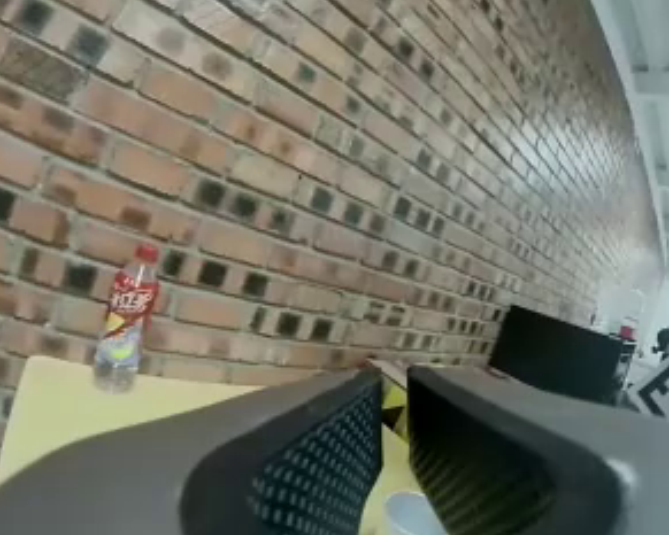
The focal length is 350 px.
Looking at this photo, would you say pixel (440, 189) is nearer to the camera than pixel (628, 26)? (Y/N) Y
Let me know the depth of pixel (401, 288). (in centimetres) It's 80.5 centimetres away.
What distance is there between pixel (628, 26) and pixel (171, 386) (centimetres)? ~292.2 centimetres
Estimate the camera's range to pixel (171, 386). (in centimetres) Maybe 55.4 centimetres.
